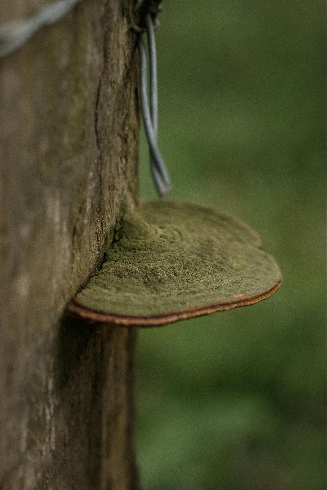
How long does the wire loop measure from end to end (centimetres)? Format: JSON
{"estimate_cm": 6.8}
Depth reading at the wire loop (centimetres)? Format: JSON
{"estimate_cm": 26.4}
